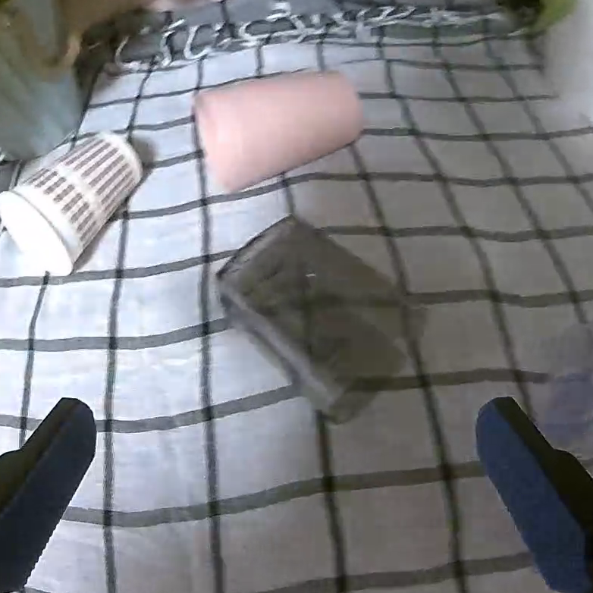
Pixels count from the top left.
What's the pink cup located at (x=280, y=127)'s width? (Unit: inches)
2.7 inches
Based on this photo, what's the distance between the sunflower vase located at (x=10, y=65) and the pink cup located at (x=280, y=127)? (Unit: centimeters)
22.7 centimeters
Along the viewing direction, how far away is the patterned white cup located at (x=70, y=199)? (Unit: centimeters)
27.9 centimeters
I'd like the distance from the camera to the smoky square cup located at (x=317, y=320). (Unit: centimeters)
27.0 centimeters
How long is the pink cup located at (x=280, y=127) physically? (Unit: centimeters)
12.3 centimeters
